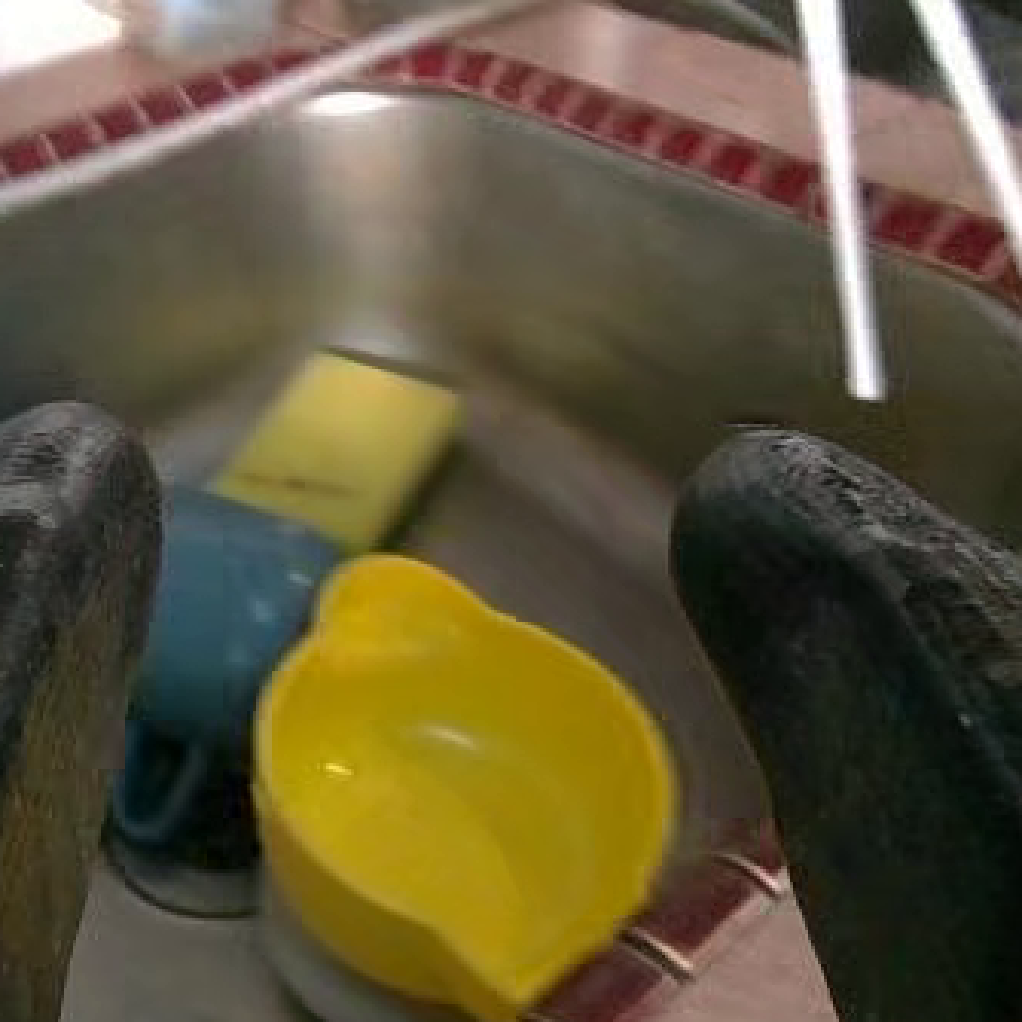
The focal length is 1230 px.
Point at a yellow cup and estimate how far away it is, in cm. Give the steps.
Location: (462, 791)
Edge pixels: (320, 1020), (551, 636)
Span in the image = sqrt((551 - 320)^2 + (1020 - 636)^2) = 448 px
Physical span ≈ 11.8 cm
Depth = focal length * physical span / span in the image = 1230 * 11.8 / 448 = 32.4 cm
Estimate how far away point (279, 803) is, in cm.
29.7
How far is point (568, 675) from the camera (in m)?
0.346
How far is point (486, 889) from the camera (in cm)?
32.6
